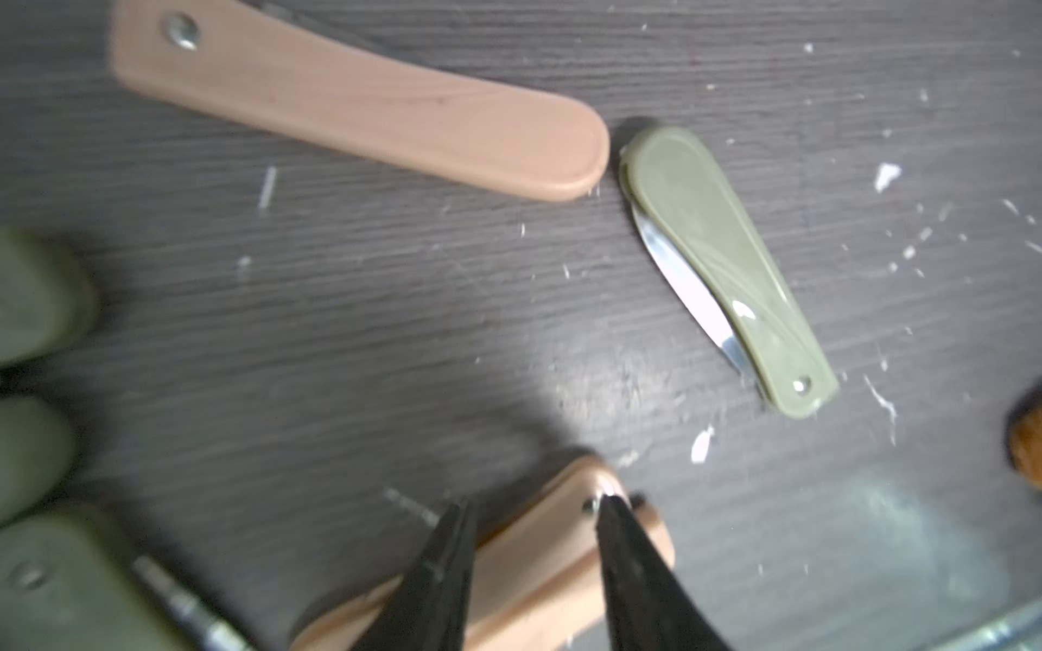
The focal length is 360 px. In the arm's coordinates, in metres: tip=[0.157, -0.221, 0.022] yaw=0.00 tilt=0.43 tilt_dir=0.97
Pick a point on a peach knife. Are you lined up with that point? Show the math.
Peach knife: pixel (525, 569)
Spot straight below the gripper: (522, 497)
Gap right in the picture ~ -0.001 m
Gap up in the picture ~ -0.015 m
Picture right, in the arm's axes = (cos(yaw), sin(yaw)) = (cos(0.00), sin(0.00)) = (1.000, 0.000)
Picture up, in the arm's axes = (-sin(yaw), cos(yaw)) = (0.000, 1.000)
Move = gap right * picture right + gap up * picture up = -0.001 * (1.000, 0.000) + (-0.015) * (0.000, 1.000) = (-0.001, -0.015) m
Goal = tip + move = (0.157, -0.221) + (-0.001, -0.015) = (0.156, -0.236) m
Distance to move = sqrt((-0.001)**2 + (-0.015)**2) = 0.015 m
Lined up (within 0.02 m)? 0.015 < 0.02, so yes
